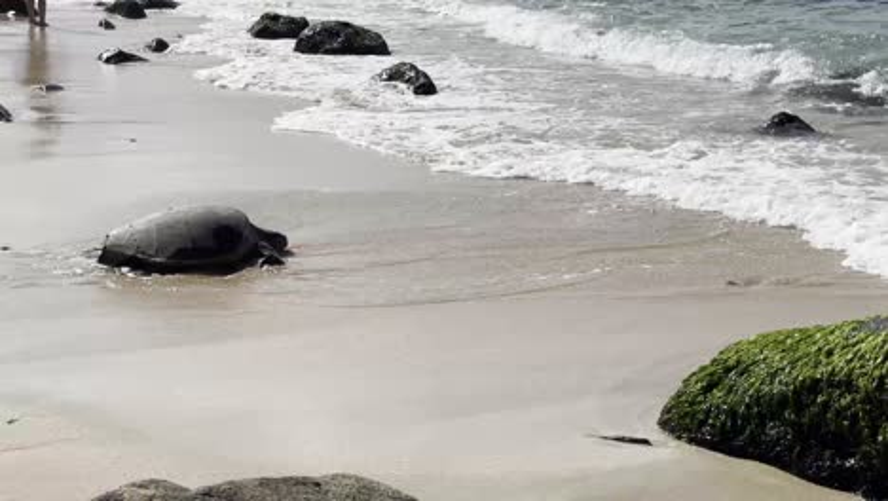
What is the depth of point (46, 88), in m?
13.176
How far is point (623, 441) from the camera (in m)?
4.566
